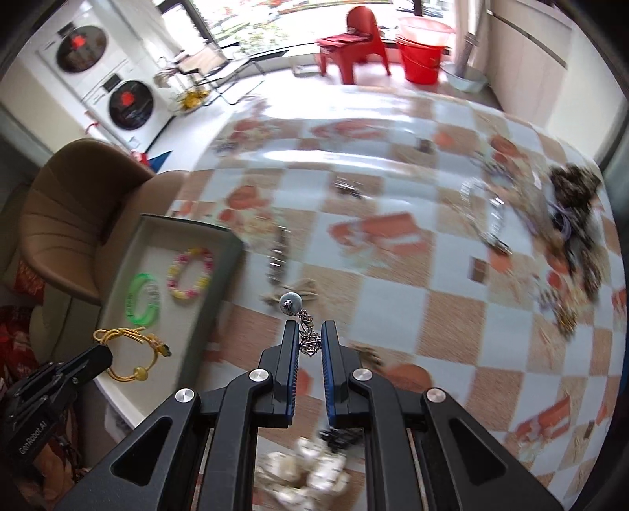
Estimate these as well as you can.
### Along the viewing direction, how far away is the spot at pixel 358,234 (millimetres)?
252 mm

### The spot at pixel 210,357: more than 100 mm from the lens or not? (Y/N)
Y

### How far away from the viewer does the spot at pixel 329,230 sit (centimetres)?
26 cm

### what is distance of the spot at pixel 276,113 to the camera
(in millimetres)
364 mm

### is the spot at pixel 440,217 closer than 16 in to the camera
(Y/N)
Y

